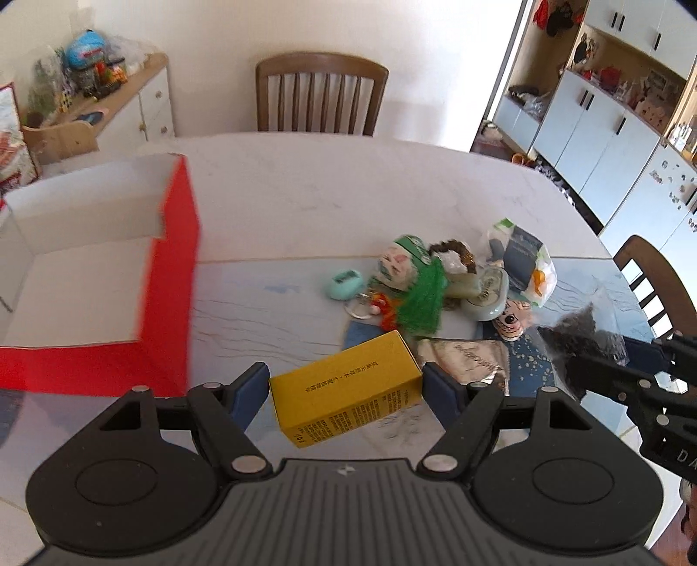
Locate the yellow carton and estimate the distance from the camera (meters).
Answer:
(346, 394), 0.129 meters

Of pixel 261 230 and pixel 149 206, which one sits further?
pixel 261 230

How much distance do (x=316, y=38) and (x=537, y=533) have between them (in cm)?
123.6

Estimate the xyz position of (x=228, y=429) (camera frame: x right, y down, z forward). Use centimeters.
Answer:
(-2.9, 3.4, 7.1)

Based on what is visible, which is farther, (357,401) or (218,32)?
(218,32)

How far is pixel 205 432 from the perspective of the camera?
7.0 cm

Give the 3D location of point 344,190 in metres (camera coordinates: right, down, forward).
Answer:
(-0.001, -0.142, 0.447)

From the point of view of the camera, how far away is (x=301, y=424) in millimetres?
122

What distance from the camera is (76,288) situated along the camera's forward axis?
0.286m

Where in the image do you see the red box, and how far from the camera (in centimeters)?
(174,279), 25.1 centimeters

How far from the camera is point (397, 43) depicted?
92.3 cm

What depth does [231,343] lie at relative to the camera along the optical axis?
286 mm

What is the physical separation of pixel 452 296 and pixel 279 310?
17.9 centimetres

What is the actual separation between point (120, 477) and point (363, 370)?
0.106m

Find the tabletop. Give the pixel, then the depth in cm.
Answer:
(305, 183), 44.6 cm

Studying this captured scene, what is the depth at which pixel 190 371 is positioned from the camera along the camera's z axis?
0.863 ft

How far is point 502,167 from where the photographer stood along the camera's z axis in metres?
0.585

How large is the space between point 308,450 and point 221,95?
118.2 cm

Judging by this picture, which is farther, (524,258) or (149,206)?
(524,258)

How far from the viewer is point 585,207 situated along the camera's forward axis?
1.837 metres
